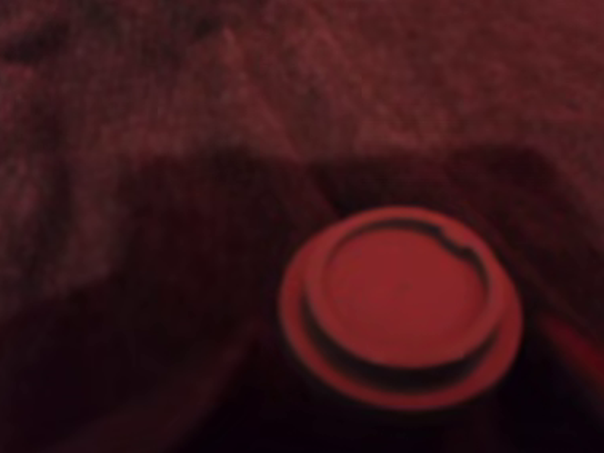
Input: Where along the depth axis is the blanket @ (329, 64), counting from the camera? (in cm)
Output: Approx. 20.3 cm.
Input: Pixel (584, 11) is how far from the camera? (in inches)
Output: Approx. 9.3 in.
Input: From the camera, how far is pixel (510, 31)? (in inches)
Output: Approx. 8.8 in.
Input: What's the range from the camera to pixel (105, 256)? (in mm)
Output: Approx. 154 mm.
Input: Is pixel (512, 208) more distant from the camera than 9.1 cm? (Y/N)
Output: Y.
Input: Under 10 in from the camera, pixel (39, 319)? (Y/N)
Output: Y.
